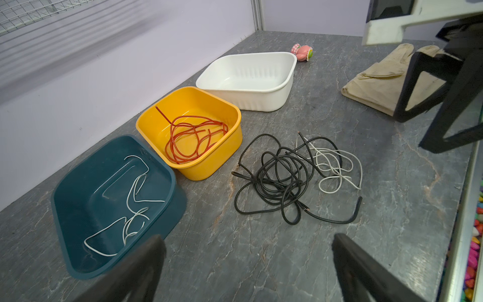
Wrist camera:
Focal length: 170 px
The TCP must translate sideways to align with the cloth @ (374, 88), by 28.3 cm to the right.
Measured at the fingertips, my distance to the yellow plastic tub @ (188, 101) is 43.0 cm.
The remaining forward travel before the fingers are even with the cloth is 31.3 cm.
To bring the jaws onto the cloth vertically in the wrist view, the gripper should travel 3.2 cm up.
